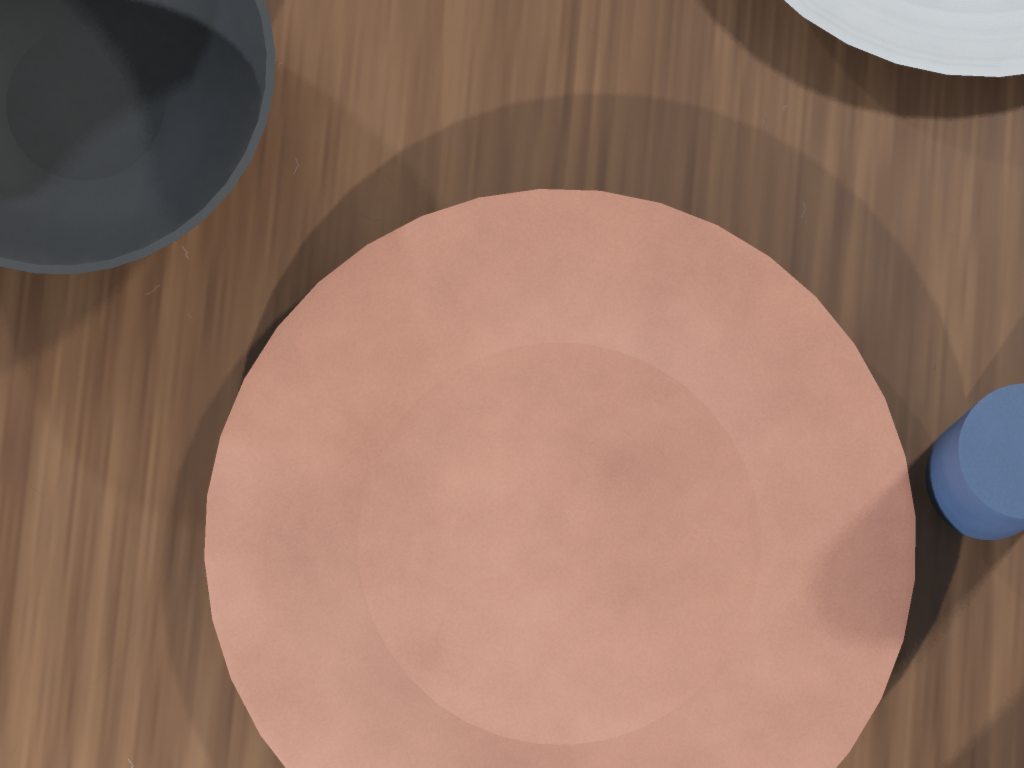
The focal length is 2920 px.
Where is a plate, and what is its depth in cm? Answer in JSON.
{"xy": [560, 503], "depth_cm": 101.8}
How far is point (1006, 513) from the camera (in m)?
0.945
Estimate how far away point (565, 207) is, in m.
1.019
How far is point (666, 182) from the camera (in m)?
1.039
